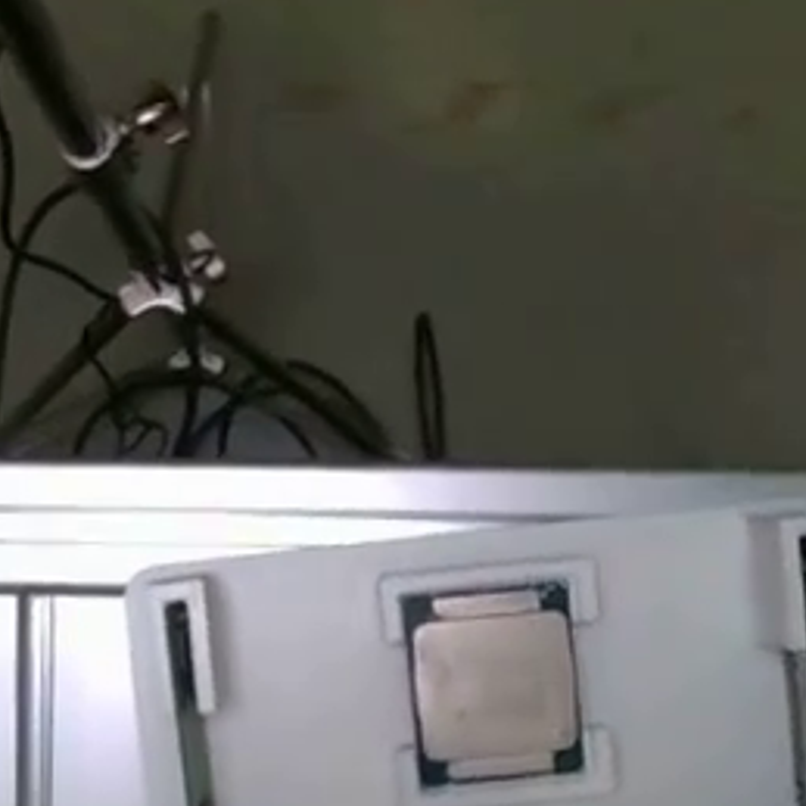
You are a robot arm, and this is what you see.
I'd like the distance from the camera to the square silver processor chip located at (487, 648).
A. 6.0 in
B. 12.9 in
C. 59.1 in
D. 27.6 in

B. 12.9 in

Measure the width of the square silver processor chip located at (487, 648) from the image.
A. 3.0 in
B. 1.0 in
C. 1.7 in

C. 1.7 in

